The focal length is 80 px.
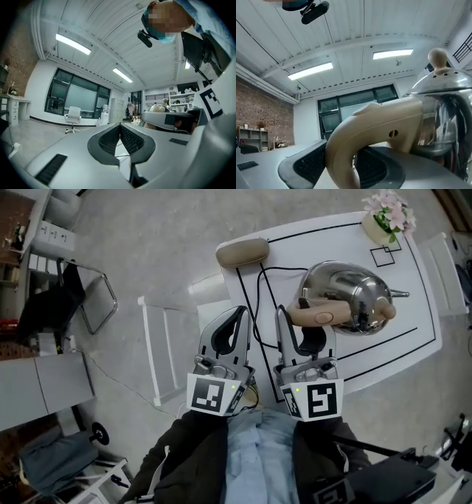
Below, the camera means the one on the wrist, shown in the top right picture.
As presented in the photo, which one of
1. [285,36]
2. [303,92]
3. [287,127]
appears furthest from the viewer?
[303,92]

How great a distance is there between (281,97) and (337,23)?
2918mm

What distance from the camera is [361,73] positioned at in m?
3.164

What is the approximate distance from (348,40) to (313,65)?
1.187 metres

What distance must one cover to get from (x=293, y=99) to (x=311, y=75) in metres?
1.369

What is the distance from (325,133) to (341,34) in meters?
3.430

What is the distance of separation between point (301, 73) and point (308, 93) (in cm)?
179.8

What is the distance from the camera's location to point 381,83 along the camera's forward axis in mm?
3692

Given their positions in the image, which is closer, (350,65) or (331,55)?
(331,55)

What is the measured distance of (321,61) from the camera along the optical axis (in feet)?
6.991

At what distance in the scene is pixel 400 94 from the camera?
3.388 meters

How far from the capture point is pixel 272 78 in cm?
192.4

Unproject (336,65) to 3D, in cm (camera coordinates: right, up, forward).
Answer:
(-50.5, 89.1, 244.9)

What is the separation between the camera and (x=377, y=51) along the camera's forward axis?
2.296m

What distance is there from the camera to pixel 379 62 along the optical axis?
9.126 feet

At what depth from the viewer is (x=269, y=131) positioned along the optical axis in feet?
5.344

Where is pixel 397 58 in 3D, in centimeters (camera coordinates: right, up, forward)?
(156.8, 128.3, 277.2)

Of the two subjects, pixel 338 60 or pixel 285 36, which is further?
pixel 338 60

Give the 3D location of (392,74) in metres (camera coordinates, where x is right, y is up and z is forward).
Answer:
(1.704, 0.875, 3.622)

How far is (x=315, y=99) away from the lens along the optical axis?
11.327ft

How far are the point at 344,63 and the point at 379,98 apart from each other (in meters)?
2.173

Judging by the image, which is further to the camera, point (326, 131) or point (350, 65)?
point (326, 131)

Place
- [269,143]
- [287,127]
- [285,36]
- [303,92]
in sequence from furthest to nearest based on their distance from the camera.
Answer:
[303,92] > [287,127] > [269,143] > [285,36]
